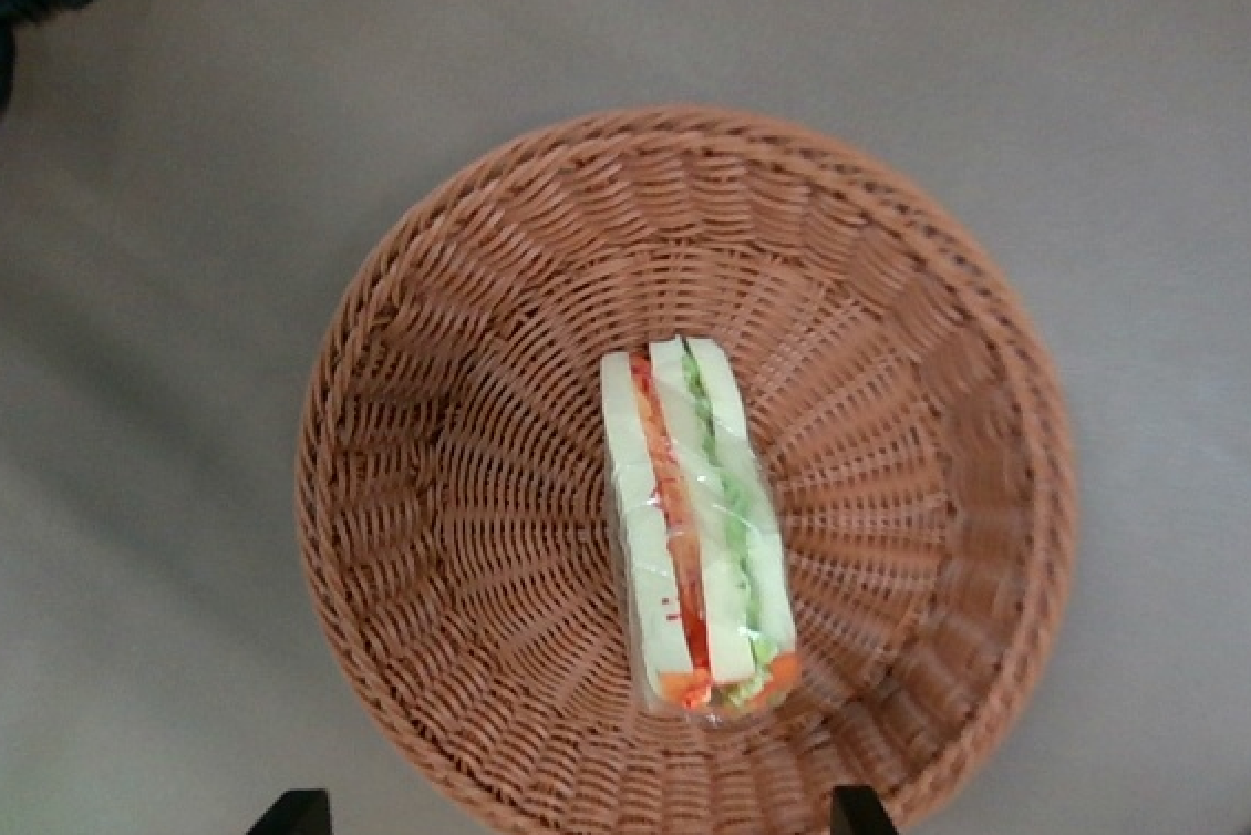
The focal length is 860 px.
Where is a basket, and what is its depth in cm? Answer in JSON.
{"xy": [417, 532], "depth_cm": 37.3}
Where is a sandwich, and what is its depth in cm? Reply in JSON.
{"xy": [700, 532], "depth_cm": 26.6}
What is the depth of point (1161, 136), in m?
0.312
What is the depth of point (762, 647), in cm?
24.7
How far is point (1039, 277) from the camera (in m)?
0.329
